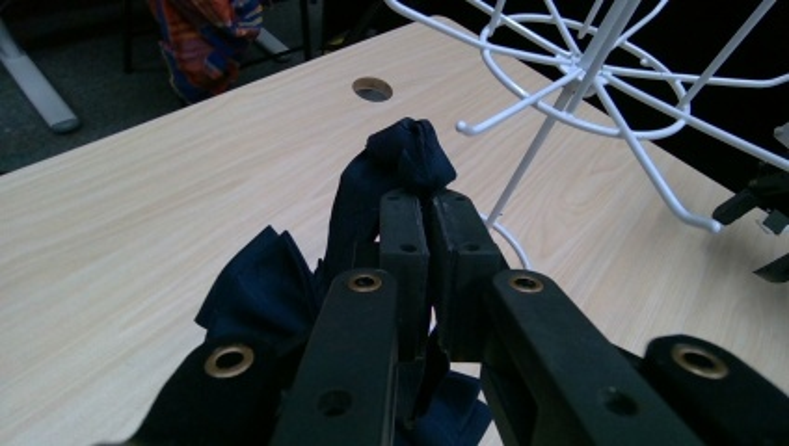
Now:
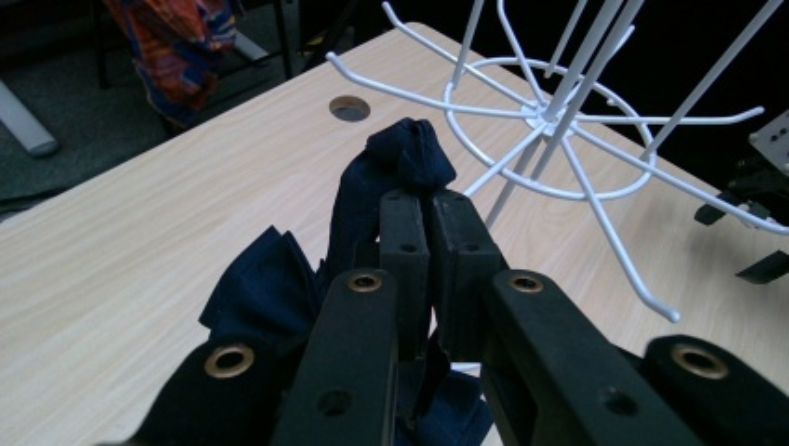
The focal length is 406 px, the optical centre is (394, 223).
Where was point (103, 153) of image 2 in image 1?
hidden
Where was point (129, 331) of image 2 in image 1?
[144, 277]
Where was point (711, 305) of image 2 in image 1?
[727, 304]
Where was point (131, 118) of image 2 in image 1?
[151, 102]
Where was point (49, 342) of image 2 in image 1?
[66, 280]
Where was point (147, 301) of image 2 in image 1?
[164, 250]
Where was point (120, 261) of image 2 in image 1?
[139, 210]
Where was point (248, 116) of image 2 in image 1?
[273, 88]
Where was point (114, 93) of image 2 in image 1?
[137, 78]
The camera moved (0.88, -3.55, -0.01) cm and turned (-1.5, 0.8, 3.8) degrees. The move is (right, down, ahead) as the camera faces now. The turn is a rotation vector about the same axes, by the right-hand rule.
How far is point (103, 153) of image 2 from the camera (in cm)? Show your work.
Match in image 1: hidden, so can't triangulate
Estimated depth ≈ 115.7 cm
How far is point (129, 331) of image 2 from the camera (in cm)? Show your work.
Match in image 1: (144, 277)
Lens distortion: small
Without the rotation = (144, 277) rotated by (1.5, -0.8, -3.8) degrees = (141, 283)
Parallax in y = 283 - 331 = -48 px
Pixels from centre = 283 - 223 = 60 px
Depth = (focal length · move down - pixels from centre · move ahead) / parallax = (406 · (-3.55) - 60 · (-0.01)) / (-48) = (-1441.3 - (-0.6)) / (-48) = -1440.7 / (-48) = 30.0 cm
